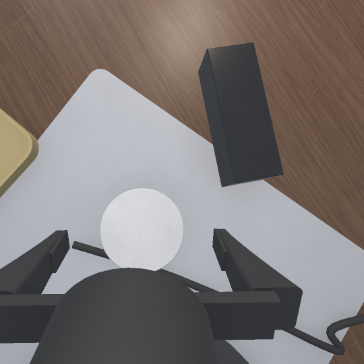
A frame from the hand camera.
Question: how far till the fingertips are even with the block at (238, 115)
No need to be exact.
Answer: About 8 cm.

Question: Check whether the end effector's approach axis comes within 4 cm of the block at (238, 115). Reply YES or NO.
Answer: NO.

